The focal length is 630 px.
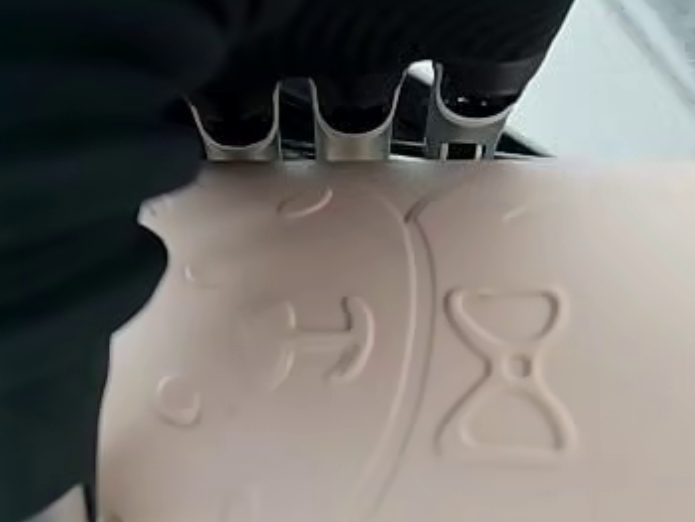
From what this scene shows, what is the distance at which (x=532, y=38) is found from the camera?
0.088 metres

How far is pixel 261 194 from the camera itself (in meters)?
0.104

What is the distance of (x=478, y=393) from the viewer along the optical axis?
0.087 meters

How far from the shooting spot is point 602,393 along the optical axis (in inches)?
3.40

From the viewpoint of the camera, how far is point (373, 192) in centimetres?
10.3

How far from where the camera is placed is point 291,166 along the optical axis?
109mm

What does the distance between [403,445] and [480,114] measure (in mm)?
60

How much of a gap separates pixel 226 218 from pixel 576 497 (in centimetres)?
6.5

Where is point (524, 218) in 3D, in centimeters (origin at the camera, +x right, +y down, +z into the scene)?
(2.7, -0.6, 9.9)

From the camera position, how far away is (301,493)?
0.085 meters

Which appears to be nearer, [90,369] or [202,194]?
[90,369]

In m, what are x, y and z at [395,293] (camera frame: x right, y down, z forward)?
(0.007, 0.005, 0.093)

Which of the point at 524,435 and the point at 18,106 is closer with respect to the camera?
the point at 18,106

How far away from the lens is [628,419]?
0.279ft

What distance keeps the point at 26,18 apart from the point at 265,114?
0.215 feet

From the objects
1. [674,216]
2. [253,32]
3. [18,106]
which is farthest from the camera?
[674,216]
